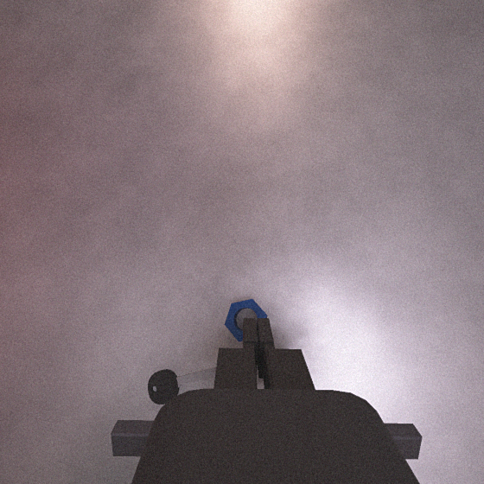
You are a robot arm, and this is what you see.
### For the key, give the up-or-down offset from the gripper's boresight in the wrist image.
down 5.5 cm

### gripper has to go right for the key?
no

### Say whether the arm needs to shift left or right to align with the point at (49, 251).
left

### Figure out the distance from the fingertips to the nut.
3.9 cm

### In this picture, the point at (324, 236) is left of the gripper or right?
right

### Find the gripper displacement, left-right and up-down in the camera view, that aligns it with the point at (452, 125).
right 16.0 cm, up 12.5 cm

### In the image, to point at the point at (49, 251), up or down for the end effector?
up

